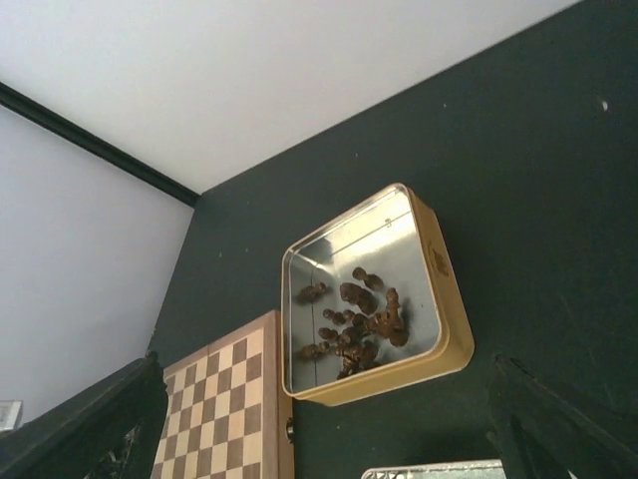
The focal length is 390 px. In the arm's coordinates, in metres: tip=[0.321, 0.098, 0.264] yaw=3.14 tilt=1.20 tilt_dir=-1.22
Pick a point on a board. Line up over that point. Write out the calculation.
Board: pixel (229, 411)
Going straight down, the gripper lands at: (586, 462)
Offset right in the image ≈ -0.362 m
Offset up in the image ≈ 0.075 m
Image right, in the arm's axes = (cos(yaw), sin(yaw)) = (cos(3.14), sin(3.14)) = (-1.000, 0.002)
Image up, in the arm's axes = (-sin(yaw), cos(yaw)) = (-0.002, -1.000)
Move = offset right × image right + offset up × image up = -0.362 × (-1.000, 0.002) + 0.075 × (-0.002, -1.000) = (0.362, -0.076) m
Target = tip + move = (0.321, 0.098) + (0.362, -0.076) = (0.683, 0.022) m
Length of the move = √(0.362² + (-0.076)²) = 0.370 m
Lined up already (within 0.02 m)? 0.370 ≥ 0.02, so no
